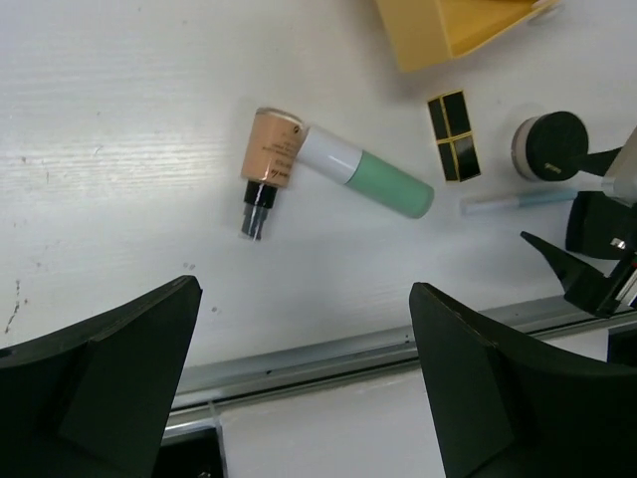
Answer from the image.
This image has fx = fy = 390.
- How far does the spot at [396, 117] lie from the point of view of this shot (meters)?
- 0.331 meters
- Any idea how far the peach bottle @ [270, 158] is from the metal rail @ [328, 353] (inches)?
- 7.1 inches
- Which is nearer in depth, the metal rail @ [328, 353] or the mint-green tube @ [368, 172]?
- the mint-green tube
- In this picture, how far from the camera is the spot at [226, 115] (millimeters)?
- 296 millimeters
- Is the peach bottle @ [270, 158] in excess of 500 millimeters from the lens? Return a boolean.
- false
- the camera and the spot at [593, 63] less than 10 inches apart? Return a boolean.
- false
